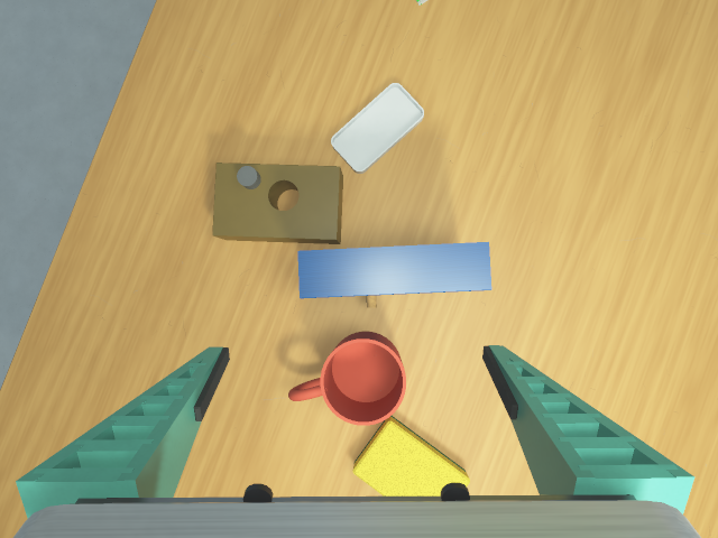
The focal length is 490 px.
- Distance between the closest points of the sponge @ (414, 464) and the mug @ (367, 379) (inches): 0.6
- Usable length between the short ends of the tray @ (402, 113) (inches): 3.6
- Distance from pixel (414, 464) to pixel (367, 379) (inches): 3.7
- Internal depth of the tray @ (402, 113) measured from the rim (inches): 0.3
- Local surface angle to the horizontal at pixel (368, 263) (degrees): 0
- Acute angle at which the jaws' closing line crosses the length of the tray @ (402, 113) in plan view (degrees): 42
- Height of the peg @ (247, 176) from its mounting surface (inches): 0.6
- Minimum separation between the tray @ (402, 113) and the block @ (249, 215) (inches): 0.5
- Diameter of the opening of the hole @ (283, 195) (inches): 1.2
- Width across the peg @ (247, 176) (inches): 0.8
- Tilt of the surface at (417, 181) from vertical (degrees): 90
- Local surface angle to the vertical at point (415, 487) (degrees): 90
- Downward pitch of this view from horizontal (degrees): 86
